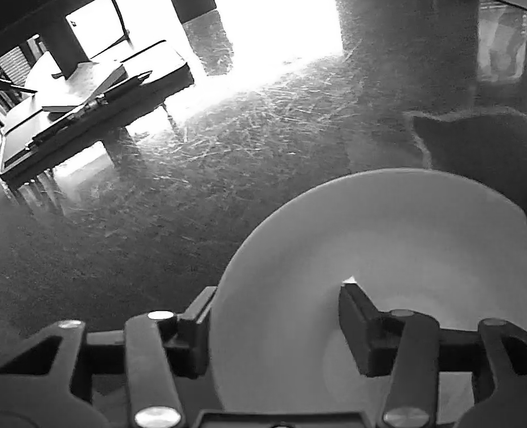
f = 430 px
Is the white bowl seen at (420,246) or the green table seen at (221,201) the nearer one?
The white bowl is closer to the camera.

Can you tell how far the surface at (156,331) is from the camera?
Approximately 3.6 inches.

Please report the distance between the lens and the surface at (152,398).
It's about 2.6 inches away.

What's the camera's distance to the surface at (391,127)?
Somewhere near 10.2 inches.

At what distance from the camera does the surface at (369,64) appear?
It's about 12.7 inches away.

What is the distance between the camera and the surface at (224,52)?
Close to 16.4 inches.

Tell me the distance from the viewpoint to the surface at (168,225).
I'd say 10.2 inches.

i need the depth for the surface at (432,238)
The camera is 5.5 inches from the surface at (432,238).

